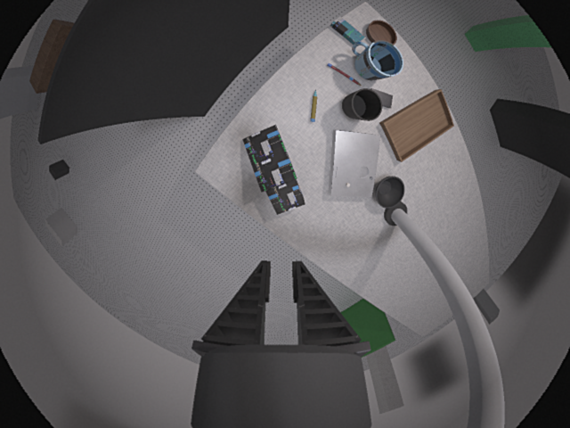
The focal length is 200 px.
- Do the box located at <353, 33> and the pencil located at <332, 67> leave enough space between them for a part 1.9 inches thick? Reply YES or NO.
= YES
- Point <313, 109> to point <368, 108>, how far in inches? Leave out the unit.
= 5.9
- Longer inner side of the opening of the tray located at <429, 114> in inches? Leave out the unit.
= 10.0
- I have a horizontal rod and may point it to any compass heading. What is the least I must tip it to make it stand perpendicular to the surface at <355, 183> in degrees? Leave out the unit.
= 90
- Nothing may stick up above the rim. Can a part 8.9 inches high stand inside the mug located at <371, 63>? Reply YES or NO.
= NO
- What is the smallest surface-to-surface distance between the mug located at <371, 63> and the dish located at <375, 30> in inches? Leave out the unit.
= 1.3
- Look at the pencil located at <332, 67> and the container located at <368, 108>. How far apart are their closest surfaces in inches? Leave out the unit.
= 1.1
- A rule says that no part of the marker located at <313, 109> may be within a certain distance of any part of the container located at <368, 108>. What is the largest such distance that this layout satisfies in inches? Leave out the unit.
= 2.7
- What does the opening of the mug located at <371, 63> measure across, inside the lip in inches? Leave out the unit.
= 3.4
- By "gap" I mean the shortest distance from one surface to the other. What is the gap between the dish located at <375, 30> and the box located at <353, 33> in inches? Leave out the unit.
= 0.7
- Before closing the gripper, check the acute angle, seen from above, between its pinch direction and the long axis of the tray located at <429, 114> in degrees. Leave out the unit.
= 37
